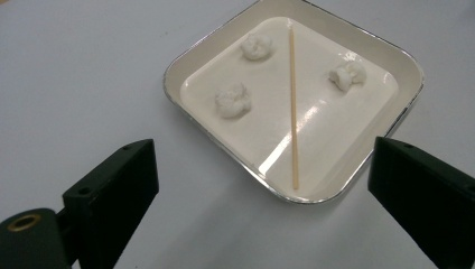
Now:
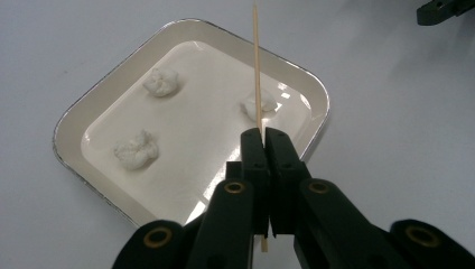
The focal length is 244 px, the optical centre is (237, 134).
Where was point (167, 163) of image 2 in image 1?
[258, 116]
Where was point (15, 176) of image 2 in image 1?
[123, 111]
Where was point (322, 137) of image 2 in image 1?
[408, 113]
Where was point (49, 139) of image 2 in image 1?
[152, 85]
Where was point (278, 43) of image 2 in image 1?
[364, 26]
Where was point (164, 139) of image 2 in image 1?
[255, 96]
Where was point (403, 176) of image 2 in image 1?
out of view
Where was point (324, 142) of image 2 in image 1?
[410, 118]
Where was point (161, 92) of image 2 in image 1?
[256, 55]
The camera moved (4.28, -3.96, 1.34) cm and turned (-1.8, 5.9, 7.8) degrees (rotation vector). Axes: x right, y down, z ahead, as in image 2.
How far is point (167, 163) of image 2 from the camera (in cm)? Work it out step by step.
Match in image 1: (258, 116)
Lens distortion: small
With the camera's turn undone = (258, 116) rotated by (1.8, -5.9, -7.8) degrees = (230, 107)
Shift in x = 230 − 167 = 63 px
Pixels from centre = 230 − 237 = -7 px
Depth = (focal length × move right − pixels from centre × move ahead) / shift = (244 × 4.28 − (-7) × 1.34) / 63 = (1044.32 − (-9.38)) / 63 = 1053.7 / 63 = 16.7 cm
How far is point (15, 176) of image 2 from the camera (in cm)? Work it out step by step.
Match in image 1: (123, 111)
Lens distortion: small
With the camera's turn undone = (123, 111) rotated by (1.8, -5.9, -7.8) degrees = (88, 120)
Shift in x = 88 − 15 = 73 px
Pixels from centre = 88 − 237 = -149 px
Depth = (focal length × move right − pixels from centre × move ahead) / shift = (244 × 4.28 − (-149) × 1.34) / 73 = (1044.32 − (-199.66)) / 73 = 1243.98 / 73 = 17.0 cm
